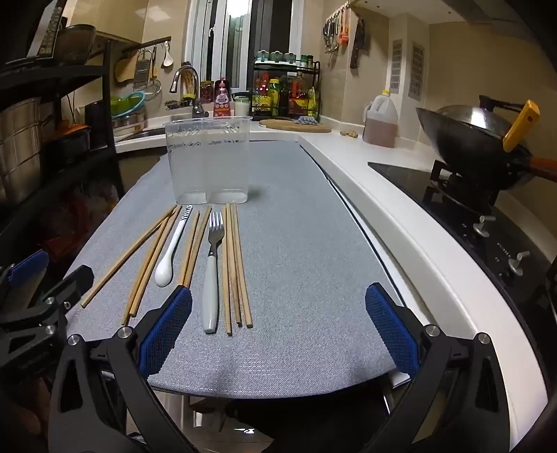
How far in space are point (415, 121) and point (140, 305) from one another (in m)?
1.127

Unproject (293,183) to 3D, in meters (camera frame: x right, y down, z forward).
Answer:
(0.034, -0.101, 0.474)

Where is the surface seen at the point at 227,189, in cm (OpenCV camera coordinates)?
(-9.3, -7.0, 37.8)

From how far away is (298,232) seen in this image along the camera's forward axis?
0.321 metres

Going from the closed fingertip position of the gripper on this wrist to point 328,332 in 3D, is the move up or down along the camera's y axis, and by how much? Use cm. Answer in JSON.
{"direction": "down", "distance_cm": 6.5}

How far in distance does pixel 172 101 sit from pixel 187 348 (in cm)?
129.6

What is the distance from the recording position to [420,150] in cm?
78.8

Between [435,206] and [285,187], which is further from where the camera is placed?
[285,187]

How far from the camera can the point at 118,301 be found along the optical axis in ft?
0.612

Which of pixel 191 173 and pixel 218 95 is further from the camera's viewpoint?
pixel 218 95

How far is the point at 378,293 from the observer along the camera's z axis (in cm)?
9.3

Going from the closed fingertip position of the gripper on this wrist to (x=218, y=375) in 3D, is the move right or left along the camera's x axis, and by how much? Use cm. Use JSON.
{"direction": "left", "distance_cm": 5.1}

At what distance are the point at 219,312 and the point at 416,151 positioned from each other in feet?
3.433

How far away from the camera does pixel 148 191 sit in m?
0.420

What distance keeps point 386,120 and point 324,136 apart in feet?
0.898

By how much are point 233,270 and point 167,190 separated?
0.294 meters

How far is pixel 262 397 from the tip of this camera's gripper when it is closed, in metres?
0.099

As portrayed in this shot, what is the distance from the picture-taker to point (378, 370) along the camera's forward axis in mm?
147

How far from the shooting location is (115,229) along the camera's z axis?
296mm

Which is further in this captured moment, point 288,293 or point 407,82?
point 407,82

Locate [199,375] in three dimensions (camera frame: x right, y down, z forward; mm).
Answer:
(-66, 124, 140)

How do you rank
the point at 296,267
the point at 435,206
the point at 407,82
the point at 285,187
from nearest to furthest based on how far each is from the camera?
the point at 296,267 < the point at 435,206 < the point at 285,187 < the point at 407,82

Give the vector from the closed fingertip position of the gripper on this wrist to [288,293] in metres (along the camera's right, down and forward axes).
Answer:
(0.010, 0.035, 0.096)

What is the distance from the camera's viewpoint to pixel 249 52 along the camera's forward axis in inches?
41.47

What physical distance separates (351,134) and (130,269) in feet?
3.133

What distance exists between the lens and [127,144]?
2.304 ft

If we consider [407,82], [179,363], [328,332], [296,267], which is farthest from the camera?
[407,82]
